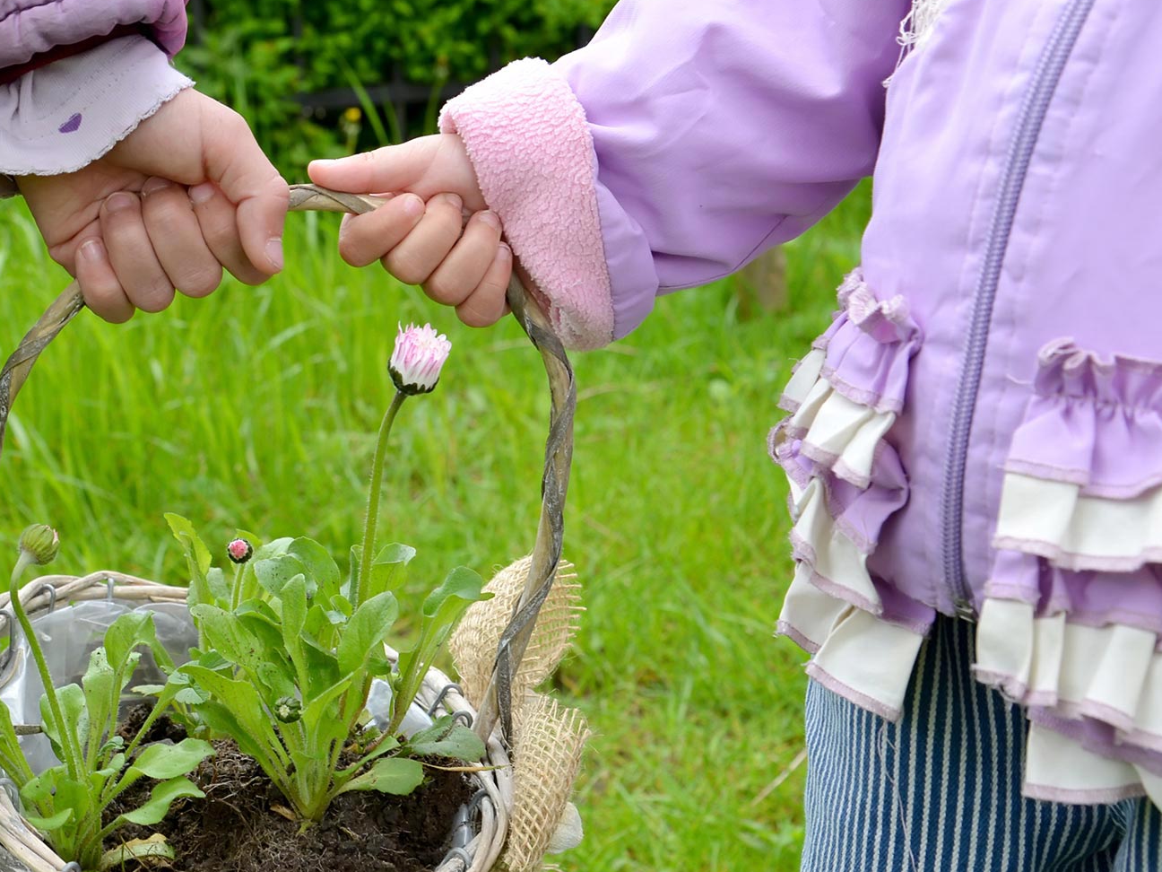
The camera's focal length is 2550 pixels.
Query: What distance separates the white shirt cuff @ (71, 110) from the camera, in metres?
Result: In camera coordinates, the white shirt cuff @ (71, 110) has a depth of 0.862 metres.
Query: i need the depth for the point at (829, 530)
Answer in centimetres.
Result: From the viewpoint of this photo, the point at (829, 530) is 81.9 centimetres away.
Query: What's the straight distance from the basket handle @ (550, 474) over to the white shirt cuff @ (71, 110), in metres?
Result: As the crow flies, the basket handle @ (550, 474) to the white shirt cuff @ (71, 110) is 0.206 metres.
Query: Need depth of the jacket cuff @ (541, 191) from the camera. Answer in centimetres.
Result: The camera sees the jacket cuff @ (541, 191) at a depth of 87.6 centimetres.
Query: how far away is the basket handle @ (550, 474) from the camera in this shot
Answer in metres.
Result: The estimated depth of the basket handle @ (550, 474) from the camera is 0.884 metres.
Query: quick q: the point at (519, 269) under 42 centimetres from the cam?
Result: No.
